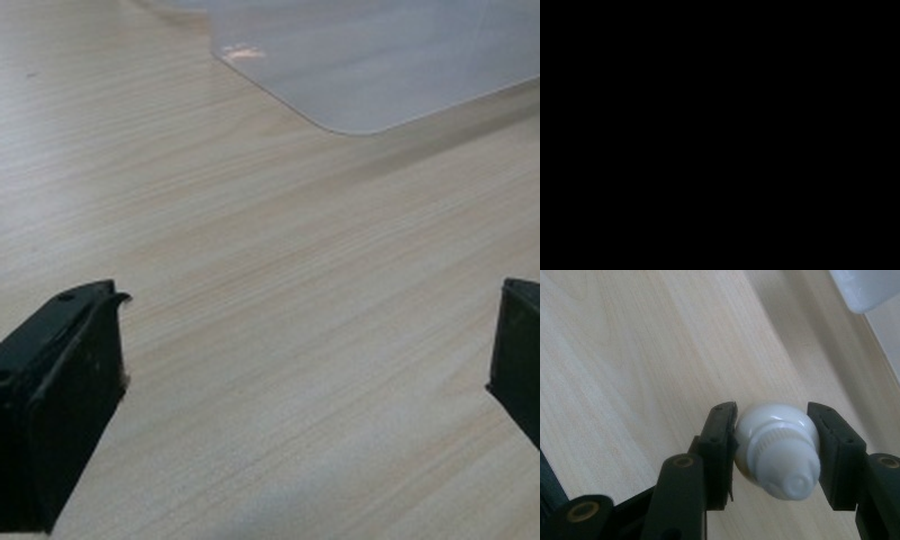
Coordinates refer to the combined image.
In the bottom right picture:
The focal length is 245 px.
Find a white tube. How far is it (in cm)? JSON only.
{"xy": [778, 450], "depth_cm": 7.1}
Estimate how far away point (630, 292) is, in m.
0.14
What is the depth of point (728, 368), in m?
0.15
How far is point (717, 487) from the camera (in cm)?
7.5
